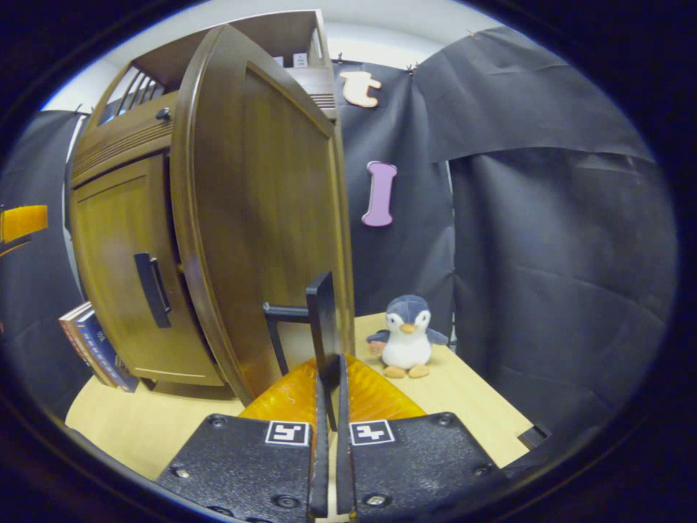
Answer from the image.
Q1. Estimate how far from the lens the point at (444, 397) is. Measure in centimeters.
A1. Close to 39.0 centimeters.

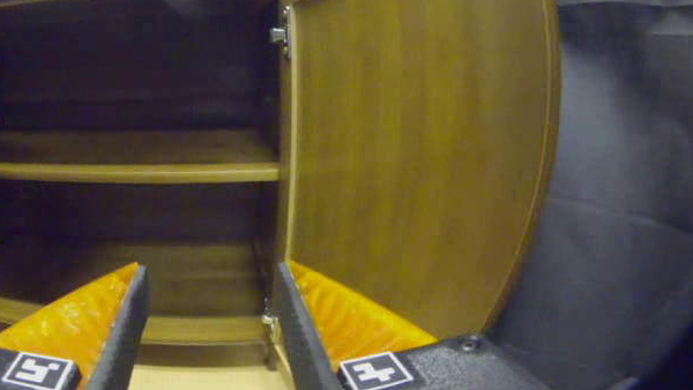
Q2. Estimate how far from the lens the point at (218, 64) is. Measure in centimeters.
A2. Close to 61.4 centimeters.

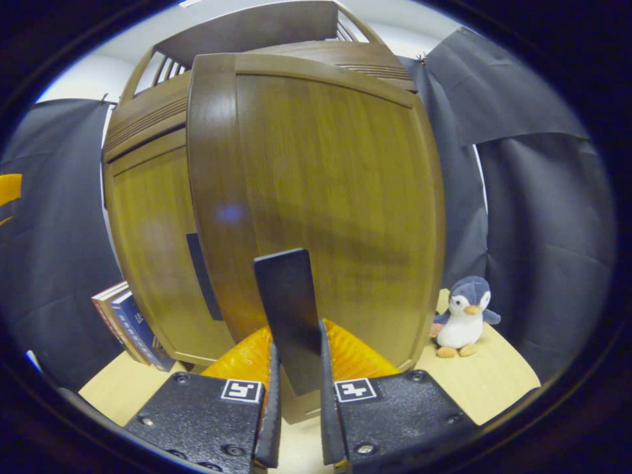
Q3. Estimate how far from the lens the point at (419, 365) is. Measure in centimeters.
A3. Close to 39.6 centimeters.

